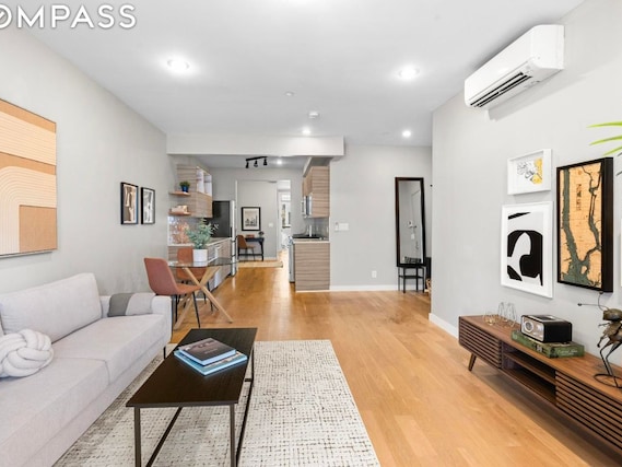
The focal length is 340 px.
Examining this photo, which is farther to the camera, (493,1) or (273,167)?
(273,167)

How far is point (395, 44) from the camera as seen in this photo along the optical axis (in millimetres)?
2621

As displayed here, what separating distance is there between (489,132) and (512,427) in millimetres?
2340

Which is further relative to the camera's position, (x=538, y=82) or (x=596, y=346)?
(x=538, y=82)

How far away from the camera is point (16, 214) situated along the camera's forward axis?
7.44 feet

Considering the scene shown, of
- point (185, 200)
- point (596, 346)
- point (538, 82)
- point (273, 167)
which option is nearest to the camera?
point (596, 346)

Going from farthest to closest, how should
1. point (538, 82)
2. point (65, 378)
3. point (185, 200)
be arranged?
point (185, 200) → point (538, 82) → point (65, 378)

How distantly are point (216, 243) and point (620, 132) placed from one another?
600 cm

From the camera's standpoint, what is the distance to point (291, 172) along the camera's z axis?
336 inches

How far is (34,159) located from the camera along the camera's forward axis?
95.2 inches

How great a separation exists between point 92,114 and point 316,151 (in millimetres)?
3076

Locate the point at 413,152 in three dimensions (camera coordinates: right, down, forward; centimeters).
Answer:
(185, -146, 612)

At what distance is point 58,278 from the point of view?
2740mm

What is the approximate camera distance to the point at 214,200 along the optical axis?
8.51 meters

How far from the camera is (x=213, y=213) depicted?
8471 mm

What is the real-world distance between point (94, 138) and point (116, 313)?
5.68 ft

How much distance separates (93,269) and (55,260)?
56 centimetres

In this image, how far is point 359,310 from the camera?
15.6 ft

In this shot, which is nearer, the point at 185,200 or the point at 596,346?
the point at 596,346

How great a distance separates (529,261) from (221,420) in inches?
96.3

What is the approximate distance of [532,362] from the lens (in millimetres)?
2330

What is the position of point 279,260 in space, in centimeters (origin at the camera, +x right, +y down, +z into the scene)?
(-98, 84, 1032)

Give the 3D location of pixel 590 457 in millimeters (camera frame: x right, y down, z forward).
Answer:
(1477, 1184, 1807)
